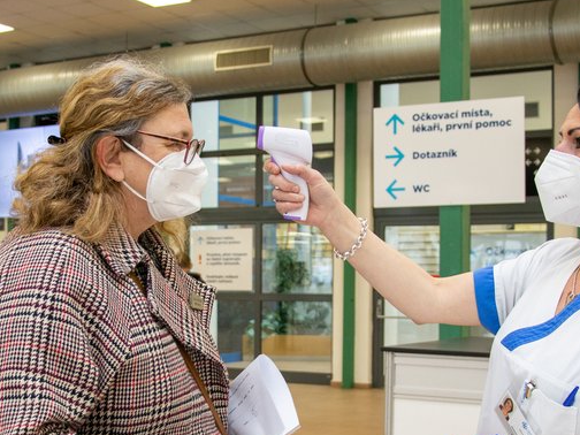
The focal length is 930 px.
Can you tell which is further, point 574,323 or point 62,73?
point 62,73

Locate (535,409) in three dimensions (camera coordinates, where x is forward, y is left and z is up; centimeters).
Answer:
(152, -40, -31)

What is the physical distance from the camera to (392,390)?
369 cm

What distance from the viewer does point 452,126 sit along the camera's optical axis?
16.0ft

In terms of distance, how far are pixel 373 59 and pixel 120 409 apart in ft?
27.5

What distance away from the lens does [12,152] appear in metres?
12.5

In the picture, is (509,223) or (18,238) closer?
(18,238)

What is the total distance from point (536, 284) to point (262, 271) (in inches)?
393

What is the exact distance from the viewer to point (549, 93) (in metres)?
10.1

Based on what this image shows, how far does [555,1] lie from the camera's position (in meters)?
8.87

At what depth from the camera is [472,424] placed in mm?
3498

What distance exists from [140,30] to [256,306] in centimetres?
364

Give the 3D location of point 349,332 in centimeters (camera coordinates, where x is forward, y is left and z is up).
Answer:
(1080, -69, -133)

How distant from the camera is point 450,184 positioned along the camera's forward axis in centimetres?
489

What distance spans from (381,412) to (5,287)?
25.0ft

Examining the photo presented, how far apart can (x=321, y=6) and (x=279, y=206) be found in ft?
28.3

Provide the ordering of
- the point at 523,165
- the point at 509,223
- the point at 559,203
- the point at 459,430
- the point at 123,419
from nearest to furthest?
the point at 123,419
the point at 559,203
the point at 459,430
the point at 523,165
the point at 509,223

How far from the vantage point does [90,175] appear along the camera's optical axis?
156 cm

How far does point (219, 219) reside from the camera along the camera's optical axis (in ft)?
39.1

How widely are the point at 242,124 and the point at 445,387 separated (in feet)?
28.8

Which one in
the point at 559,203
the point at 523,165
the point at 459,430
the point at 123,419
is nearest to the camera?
the point at 123,419

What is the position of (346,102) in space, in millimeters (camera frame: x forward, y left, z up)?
(11006, -662, 1330)

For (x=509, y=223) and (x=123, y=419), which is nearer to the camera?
(x=123, y=419)
